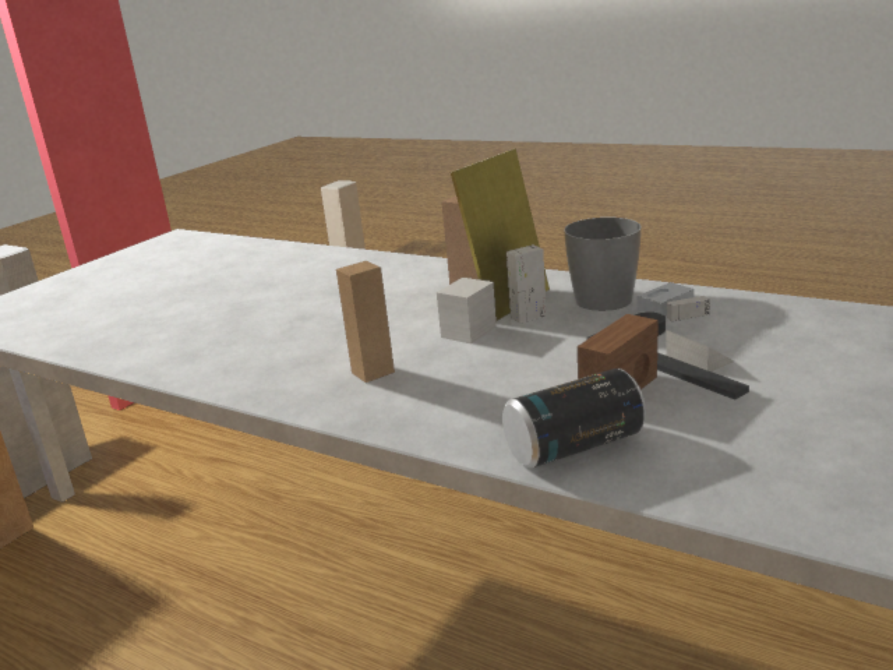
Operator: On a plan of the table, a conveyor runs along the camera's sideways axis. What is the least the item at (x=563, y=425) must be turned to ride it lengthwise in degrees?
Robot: 24
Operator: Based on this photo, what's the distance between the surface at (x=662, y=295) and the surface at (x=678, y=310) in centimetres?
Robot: 4.2
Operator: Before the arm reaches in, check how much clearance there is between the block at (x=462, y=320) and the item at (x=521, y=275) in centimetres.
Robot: 2.9
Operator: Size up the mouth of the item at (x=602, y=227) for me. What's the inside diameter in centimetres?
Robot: 9.6
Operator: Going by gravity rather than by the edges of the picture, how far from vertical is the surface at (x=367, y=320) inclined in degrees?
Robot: 0
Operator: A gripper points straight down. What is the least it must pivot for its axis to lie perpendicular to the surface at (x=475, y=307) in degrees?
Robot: 90
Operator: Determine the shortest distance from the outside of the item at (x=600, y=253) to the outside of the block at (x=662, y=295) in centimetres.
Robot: 1.5
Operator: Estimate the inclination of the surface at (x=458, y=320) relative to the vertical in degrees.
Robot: 0
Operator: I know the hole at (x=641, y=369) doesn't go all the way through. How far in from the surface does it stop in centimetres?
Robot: 0.7
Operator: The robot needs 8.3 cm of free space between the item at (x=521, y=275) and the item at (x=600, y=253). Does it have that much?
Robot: no
